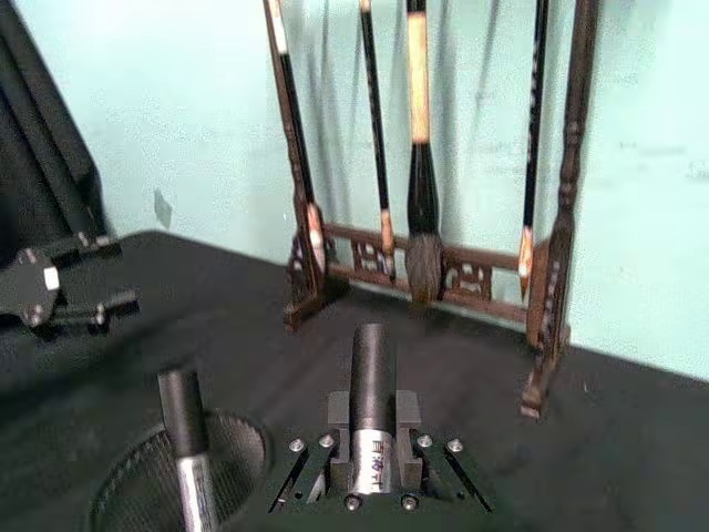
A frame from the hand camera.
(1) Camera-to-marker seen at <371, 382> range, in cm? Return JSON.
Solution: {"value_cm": 15}
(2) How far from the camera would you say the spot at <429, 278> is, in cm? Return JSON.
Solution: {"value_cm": 36}
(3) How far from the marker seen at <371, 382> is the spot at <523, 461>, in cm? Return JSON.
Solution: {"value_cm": 20}
